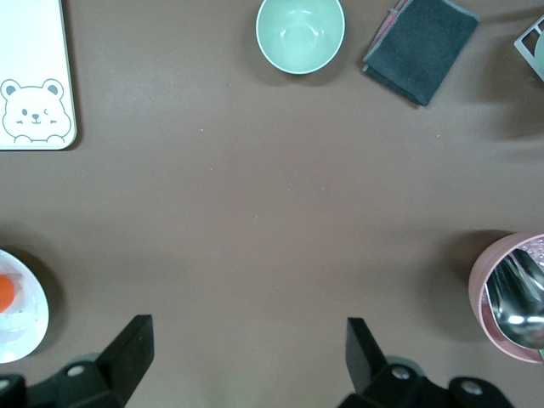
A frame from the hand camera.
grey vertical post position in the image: no grey vertical post in this image
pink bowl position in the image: column 484, row 289
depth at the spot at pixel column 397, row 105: 50.2 centimeters
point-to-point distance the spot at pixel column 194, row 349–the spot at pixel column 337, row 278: 29.2 centimeters
